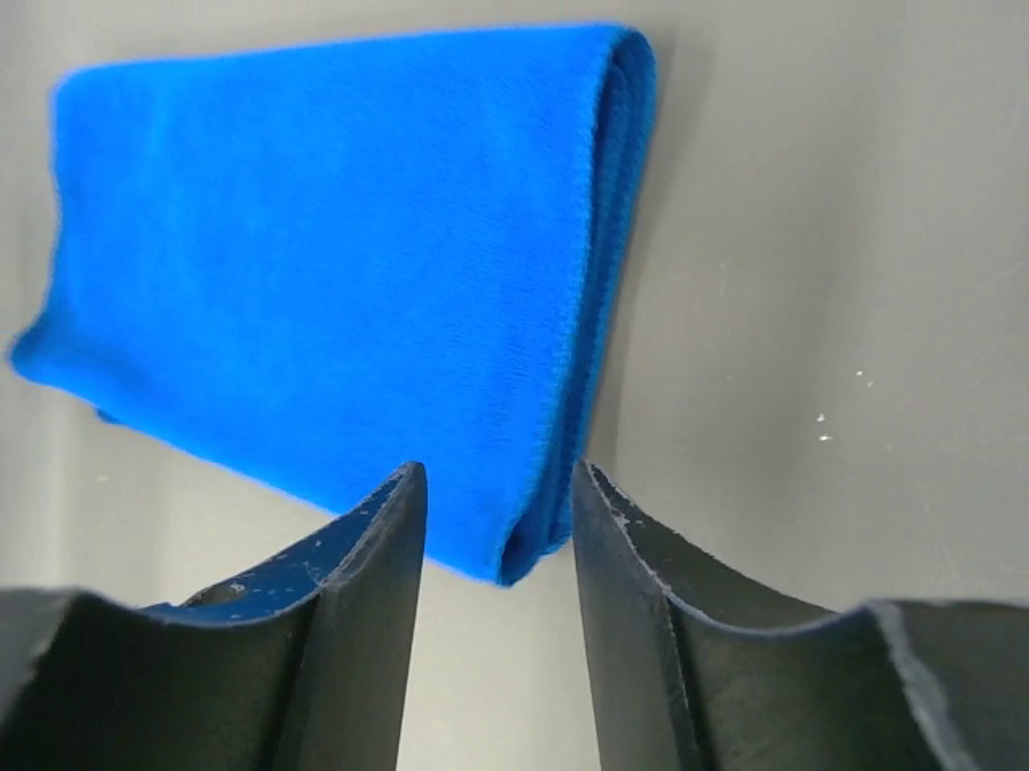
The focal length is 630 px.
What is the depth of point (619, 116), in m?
0.176
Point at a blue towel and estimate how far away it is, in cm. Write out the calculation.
Position in the image: (338, 256)
Endpoints: (276, 487), (366, 40)
Span in pixels = sqrt((366 - 276)**2 + (487 - 40)**2) = 456 px
Actual span ~ 16.9 cm
Depth = focal length * actual span / span in pixels = 630 * 16.9 / 456 = 23.3 cm
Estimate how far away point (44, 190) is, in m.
0.370
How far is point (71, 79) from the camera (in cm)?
30.3
